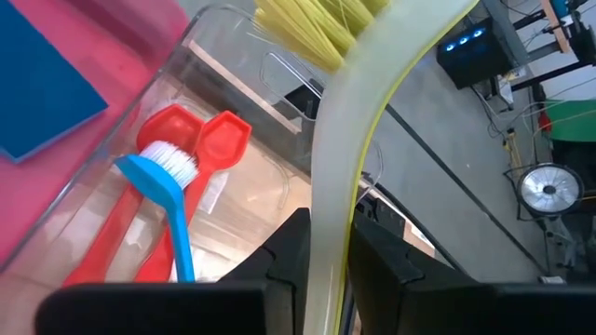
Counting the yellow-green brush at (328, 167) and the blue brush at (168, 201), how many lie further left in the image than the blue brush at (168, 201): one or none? None
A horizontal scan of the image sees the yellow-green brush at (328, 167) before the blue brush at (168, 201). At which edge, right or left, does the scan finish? Left
